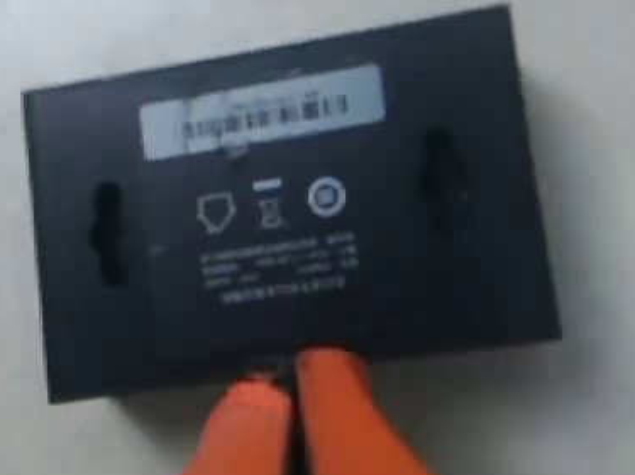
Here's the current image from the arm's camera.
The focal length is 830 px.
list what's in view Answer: A dark box with a barcode label on a pale surface, and two orange gripper fingertips at the bottom edge.
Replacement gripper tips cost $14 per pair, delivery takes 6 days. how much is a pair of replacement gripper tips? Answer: A pair of replacement gripper tips costs $14.
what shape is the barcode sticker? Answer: A long rectangle
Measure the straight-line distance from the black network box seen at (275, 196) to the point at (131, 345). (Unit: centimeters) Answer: 3.5 cm
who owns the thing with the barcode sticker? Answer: I can't tell who owns it from the photo.
